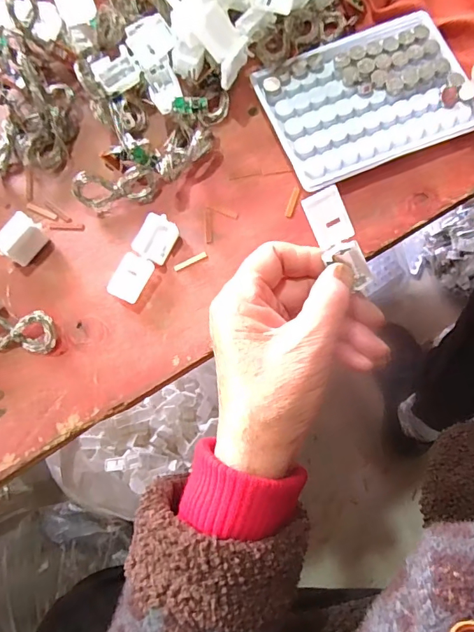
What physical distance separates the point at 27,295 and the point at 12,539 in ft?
1.896

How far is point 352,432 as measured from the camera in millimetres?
758

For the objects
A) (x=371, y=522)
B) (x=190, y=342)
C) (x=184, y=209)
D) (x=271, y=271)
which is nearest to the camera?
(x=271, y=271)

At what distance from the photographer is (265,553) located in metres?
0.198

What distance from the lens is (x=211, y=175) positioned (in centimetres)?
31.2

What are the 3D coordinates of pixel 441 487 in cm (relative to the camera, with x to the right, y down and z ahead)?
(16.1, 13.5, 32.7)

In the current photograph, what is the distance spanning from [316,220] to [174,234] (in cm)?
10.0

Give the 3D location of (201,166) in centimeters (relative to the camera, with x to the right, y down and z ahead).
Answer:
(-2.1, -9.5, 31.4)

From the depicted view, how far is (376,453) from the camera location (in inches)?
28.86

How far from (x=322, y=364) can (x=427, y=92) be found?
213mm

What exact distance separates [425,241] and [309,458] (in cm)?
42.4

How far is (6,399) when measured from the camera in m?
0.281

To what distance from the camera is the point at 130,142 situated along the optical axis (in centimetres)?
30.5

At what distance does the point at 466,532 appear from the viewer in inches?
7.59

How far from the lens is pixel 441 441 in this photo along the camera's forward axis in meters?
0.365

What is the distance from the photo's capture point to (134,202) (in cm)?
31.3

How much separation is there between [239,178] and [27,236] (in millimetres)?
134

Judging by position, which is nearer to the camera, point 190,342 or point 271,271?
point 271,271

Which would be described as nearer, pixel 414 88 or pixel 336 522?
pixel 414 88

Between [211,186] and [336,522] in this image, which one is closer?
[211,186]

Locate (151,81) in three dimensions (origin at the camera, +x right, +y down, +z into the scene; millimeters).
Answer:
(-52, -148, 319)

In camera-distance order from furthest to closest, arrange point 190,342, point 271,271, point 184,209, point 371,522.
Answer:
point 371,522 → point 184,209 → point 190,342 → point 271,271

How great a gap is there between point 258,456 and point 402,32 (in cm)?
29.6
